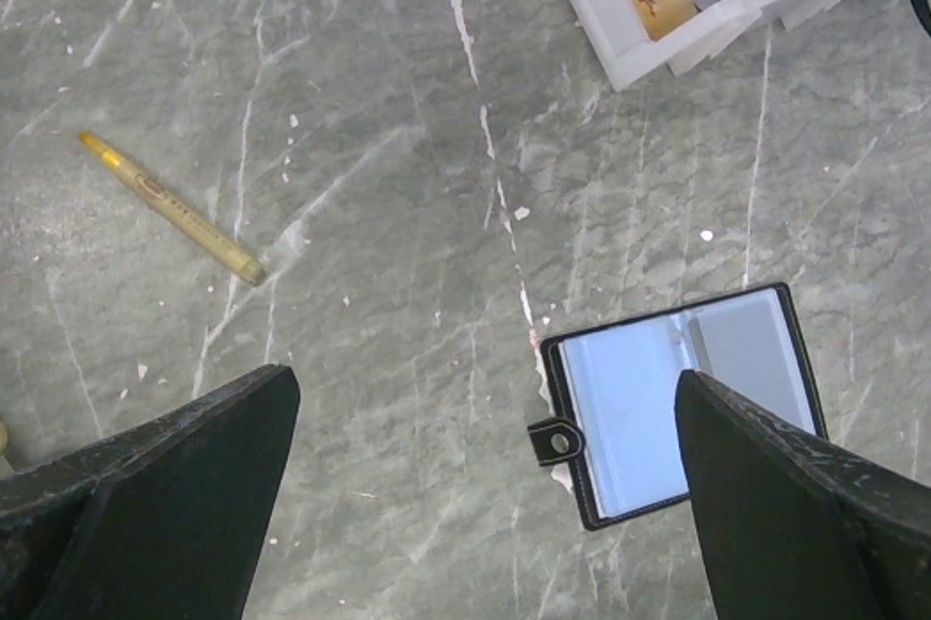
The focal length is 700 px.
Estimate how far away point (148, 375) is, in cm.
32.9
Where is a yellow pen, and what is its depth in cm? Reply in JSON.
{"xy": [128, 171], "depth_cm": 33.1}
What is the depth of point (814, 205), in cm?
42.9
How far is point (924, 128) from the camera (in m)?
0.458
